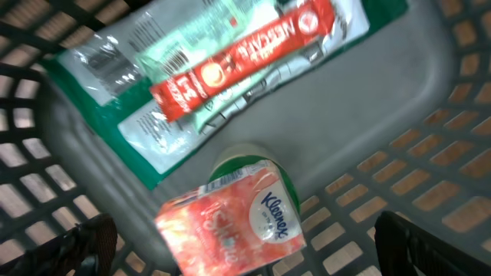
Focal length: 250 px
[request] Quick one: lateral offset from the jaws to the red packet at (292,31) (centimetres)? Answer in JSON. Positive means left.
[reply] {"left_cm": -4}
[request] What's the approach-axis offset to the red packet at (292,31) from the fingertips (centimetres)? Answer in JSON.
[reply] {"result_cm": 13}
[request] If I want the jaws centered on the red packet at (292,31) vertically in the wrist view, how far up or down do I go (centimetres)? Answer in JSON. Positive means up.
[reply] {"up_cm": 6}
